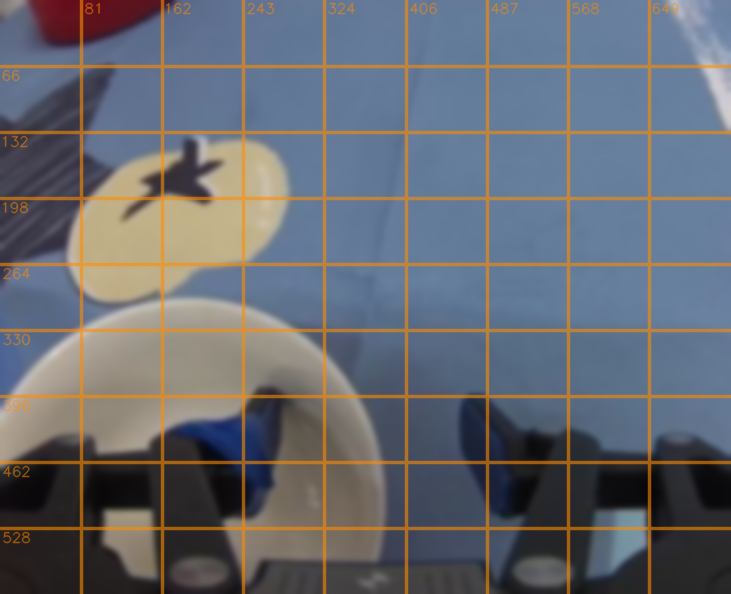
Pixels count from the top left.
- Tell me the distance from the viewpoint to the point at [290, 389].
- 137mm
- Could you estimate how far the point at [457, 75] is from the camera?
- 288mm
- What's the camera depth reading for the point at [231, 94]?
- 300mm
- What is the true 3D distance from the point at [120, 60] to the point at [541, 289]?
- 305mm
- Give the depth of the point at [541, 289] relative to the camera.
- 210mm
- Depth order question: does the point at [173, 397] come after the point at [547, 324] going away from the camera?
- No
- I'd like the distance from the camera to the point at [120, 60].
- 342mm
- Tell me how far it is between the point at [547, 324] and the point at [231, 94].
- 207mm
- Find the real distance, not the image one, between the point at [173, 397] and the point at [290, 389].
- 37mm
